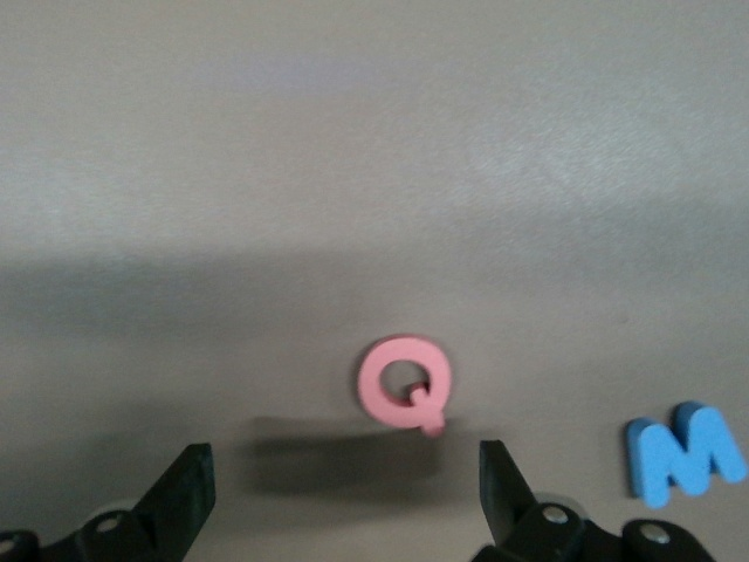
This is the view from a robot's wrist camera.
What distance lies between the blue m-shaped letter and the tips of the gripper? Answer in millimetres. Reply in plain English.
Estimated at 129 millimeters.

